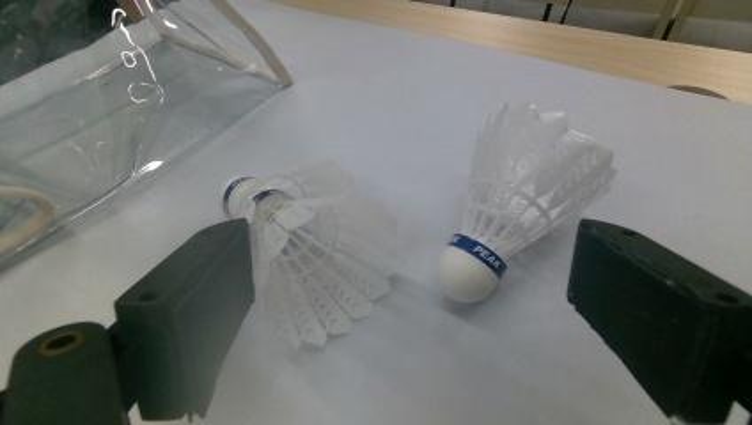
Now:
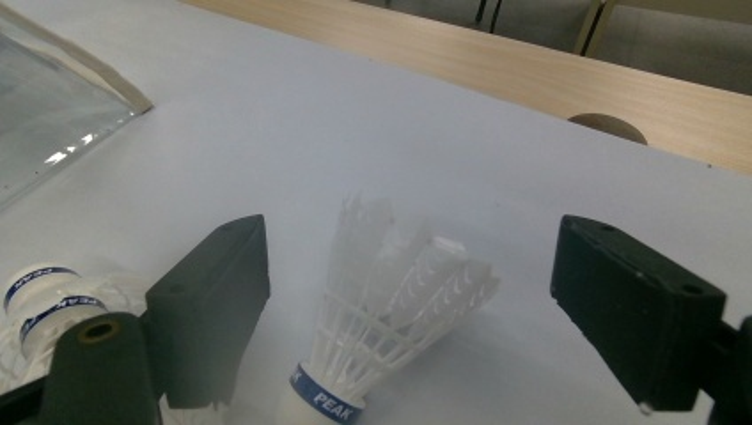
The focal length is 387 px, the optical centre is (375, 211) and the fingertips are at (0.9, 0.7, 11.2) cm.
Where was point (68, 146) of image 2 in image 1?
[231, 111]
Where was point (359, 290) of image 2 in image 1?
[507, 171]
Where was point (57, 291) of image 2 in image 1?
[257, 188]
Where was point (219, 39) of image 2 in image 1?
[338, 34]
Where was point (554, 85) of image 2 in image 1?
[638, 64]
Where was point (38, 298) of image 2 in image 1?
[246, 193]
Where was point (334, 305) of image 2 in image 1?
[485, 185]
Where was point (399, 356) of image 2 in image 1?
[538, 225]
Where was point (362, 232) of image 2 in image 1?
[509, 129]
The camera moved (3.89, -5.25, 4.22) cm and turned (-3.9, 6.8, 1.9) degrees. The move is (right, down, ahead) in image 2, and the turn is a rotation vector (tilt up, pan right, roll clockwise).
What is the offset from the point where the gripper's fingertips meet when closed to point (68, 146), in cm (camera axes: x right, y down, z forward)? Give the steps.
In image 1: (231, 111)
Lens distortion: small
Without the rotation = (231, 111) rotated by (3.9, -6.8, -1.9) degrees = (168, 82)
Parallax in x = 168 − 68 = 100 px
Pixels from centre = 168 − 375 = -207 px
Depth = (focal length × move right − pixels from centre × move ahead) ÷ parallax = (387 × 3.89 − (-207) × 4.22) ÷ 100 = (1505.43 − (-873.54)) ÷ 100 = 2378.97 ÷ 100 = 23.8 cm
Right of the camera ≈ -19.1 cm
Down from the camera ≈ -4.1 cm
Offset = (right, down, depth) − fingertips = (-19.1, -4.1, 23.8) − (0.9, 0.7, 11.2) = (-20.0, -4.8, 12.6) cm
Between the fingers? no
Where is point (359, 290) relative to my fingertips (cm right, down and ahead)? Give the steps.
In image 1: (507, 171)
Lens distortion: small
Without the rotation = (507, 171) rotated by (3.9, -6.8, -1.9) degrees = (457, 142)
Parallax in y = 142 − 290 = -148 px
Pixels from centre = 142 − 211 = -69 px
Depth = (focal length × move down − pixels from centre × move ahead) ÷ parallax = (387 × (-5.25) − (-69) × 4.22) ÷ (-148) = (-2031.75 − (-291.18)) ÷ (-148) = -1740.57 ÷ (-148) = 11.8 cm
Right of the camera = (x − centre x) × depth ÷ focal length = (359 − 375) × 11.8 ÷ 387 = -0.5 cm
Down from the camera = (y − centre y) × depth ÷ focal length = (290 − 211) × 11.8 ÷ 387 = 2.4 cm
Offset = (right, down, depth) − fingertips = (-0.5, 2.4, 11.8) − (0.9, 0.7, 11.2) = (-1.4, 1.7, 0.6) cm
Between the fingers? no
